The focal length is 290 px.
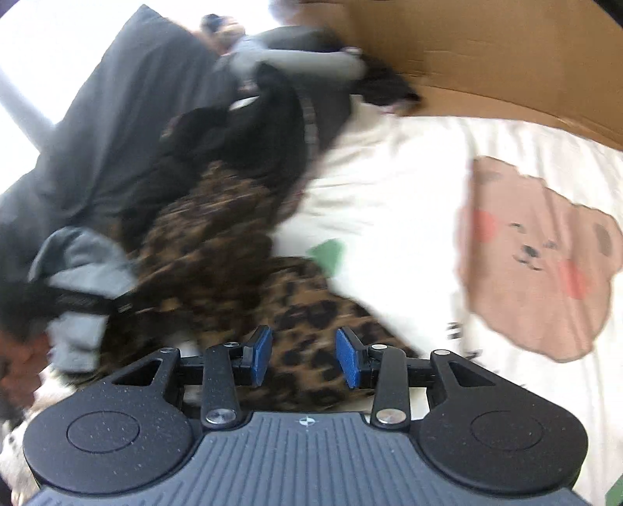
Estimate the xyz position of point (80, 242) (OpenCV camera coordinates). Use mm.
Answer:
(-426, -38, 399)

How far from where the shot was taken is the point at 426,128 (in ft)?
1.229

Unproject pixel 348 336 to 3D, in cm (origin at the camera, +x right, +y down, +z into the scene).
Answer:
(1.5, 3.1, 11.8)

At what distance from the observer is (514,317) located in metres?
0.193

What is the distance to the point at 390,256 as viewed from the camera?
0.288m

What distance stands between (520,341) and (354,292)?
166 mm

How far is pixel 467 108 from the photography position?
0.403 meters

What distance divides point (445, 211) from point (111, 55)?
0.729 metres

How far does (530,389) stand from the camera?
15.7 cm

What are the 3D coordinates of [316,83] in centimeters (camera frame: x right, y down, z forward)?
(0.6, -29.9, 41.5)

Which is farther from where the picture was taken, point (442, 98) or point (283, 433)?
point (442, 98)

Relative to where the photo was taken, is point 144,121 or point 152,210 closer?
point 152,210

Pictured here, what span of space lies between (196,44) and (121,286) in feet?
1.766

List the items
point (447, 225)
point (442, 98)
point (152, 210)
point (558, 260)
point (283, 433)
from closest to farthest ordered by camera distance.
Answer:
point (283, 433), point (558, 260), point (447, 225), point (152, 210), point (442, 98)

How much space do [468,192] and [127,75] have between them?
671mm

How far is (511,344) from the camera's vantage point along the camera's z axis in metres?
0.184

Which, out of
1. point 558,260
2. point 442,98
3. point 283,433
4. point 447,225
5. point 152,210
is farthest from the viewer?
point 442,98

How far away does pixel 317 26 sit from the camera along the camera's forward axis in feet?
1.758

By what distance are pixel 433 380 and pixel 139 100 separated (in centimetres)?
67.0

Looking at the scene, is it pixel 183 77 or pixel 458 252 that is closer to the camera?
pixel 458 252

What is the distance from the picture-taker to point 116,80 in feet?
1.370

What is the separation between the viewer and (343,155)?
419mm

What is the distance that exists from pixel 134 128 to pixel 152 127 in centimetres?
4.1
